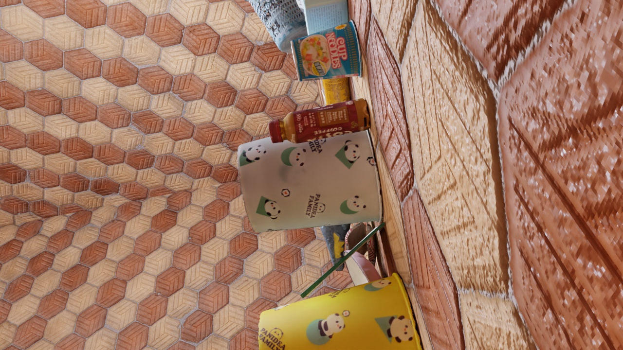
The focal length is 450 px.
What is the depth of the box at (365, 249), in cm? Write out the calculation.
Opposite edges: (372, 225), (372, 263)
Physical size ≈ 9.6 cm
Size in the image = 263 - 225 = 38 px
Distance from the camera = focal length * physical size / size in the image = 450 * 9.6 / 38 = 113.7 cm
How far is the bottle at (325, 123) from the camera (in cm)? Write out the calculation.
Opposite edges: (269, 132), (369, 112)
Physical size ≈ 18.0 cm
Size in the image = sqrt((369 - 269)^2 + (132 - 112)^2) = 102 px
Distance from the camera = focal length * physical size / size in the image = 450 * 18.0 / 102 = 79.4 cm
